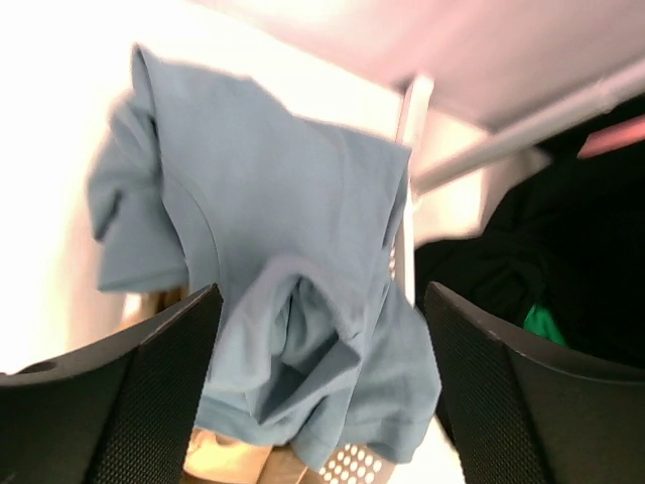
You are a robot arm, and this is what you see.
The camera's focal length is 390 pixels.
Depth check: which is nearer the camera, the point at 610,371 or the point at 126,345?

The point at 610,371

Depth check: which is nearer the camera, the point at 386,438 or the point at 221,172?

The point at 221,172

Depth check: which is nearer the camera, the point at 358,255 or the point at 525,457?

The point at 525,457

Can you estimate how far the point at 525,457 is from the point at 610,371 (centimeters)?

2.6 centimetres

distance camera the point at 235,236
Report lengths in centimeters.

28.4 centimetres

